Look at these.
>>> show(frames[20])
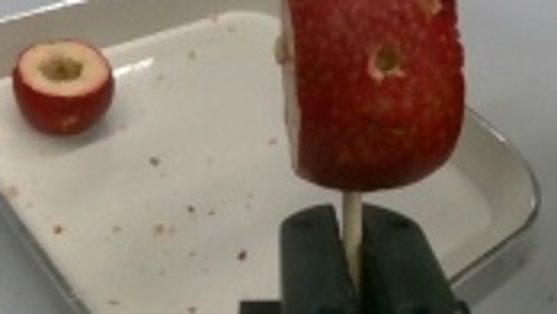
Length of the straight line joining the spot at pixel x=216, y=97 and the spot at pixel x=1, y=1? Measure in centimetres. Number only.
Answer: 8.9
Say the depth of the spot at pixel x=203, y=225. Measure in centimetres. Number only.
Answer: 20.0
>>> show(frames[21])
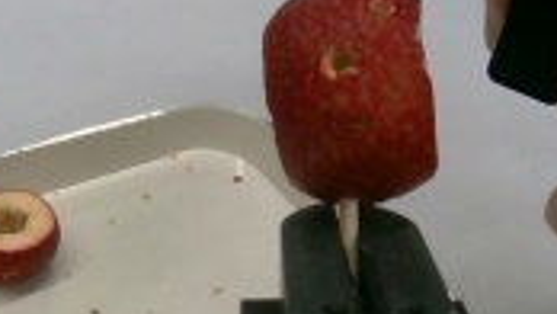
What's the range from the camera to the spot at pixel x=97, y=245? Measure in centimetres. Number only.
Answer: 23.0
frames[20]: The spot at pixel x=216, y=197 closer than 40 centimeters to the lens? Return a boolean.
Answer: true
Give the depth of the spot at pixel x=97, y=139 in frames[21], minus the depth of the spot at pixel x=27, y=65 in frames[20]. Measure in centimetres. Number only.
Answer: 4.6
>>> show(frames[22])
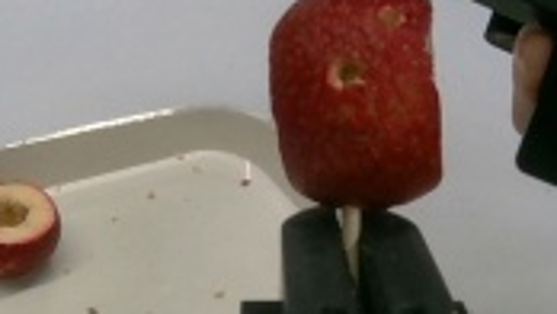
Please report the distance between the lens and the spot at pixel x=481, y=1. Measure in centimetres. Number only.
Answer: 14.5
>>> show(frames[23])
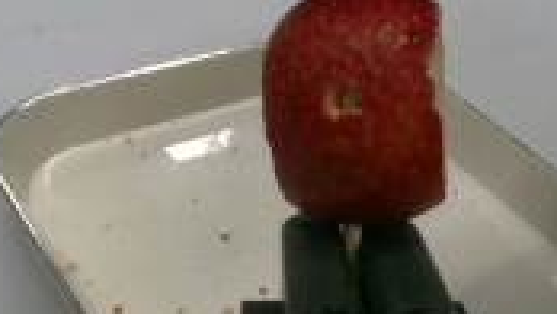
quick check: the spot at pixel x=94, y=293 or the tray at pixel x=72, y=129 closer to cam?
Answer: spot at pixel x=94, y=293
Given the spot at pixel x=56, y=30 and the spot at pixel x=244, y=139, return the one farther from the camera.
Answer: spot at pixel x=56, y=30
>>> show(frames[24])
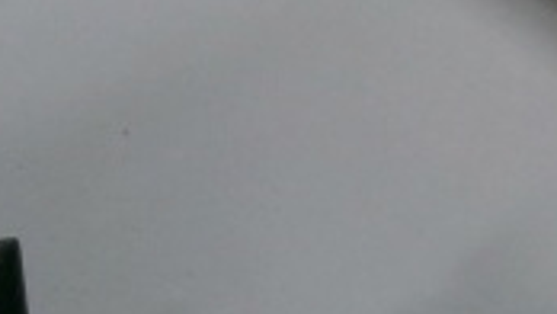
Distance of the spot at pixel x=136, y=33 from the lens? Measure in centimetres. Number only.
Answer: 16.0
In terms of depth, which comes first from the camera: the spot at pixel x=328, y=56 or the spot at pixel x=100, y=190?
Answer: spot at pixel x=100, y=190
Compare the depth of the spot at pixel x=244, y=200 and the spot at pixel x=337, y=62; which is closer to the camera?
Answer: spot at pixel x=244, y=200
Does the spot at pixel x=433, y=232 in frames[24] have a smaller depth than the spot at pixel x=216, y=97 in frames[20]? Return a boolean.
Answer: true
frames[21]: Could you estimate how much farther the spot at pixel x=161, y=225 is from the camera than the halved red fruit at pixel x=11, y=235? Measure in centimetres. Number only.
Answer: 4.2
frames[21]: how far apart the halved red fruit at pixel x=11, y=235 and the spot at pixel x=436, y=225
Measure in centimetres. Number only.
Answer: 16.8
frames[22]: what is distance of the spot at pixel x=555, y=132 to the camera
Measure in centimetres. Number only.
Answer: 14.7
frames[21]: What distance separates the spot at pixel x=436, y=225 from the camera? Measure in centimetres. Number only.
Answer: 28.7
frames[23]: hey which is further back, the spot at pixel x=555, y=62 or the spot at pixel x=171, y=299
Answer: spot at pixel x=555, y=62
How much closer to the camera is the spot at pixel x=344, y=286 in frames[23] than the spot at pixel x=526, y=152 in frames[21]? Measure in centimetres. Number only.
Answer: 26.4
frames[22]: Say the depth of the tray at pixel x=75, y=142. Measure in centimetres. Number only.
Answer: 24.0
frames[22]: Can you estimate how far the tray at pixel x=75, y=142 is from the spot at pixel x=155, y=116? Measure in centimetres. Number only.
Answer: 3.2
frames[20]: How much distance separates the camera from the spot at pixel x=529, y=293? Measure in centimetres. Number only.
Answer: 21.4
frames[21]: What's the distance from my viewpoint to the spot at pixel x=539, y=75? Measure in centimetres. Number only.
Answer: 16.0
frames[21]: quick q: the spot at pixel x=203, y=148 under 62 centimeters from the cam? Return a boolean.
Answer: true
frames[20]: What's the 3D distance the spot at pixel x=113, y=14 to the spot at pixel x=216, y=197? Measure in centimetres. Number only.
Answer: 8.0
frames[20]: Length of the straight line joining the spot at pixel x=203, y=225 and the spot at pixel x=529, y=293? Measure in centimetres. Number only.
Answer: 10.4
